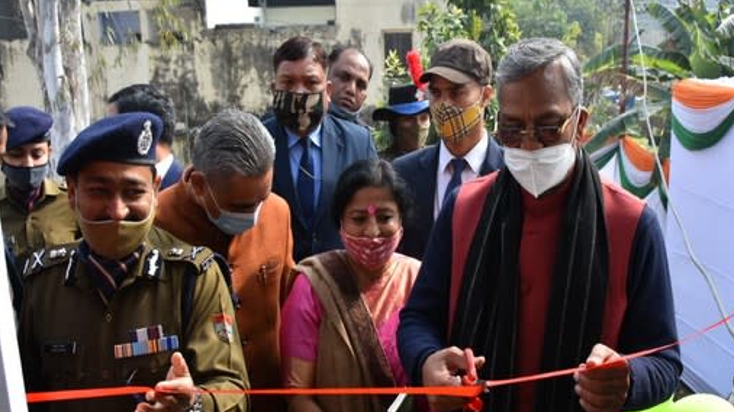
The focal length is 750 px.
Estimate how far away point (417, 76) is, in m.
4.715
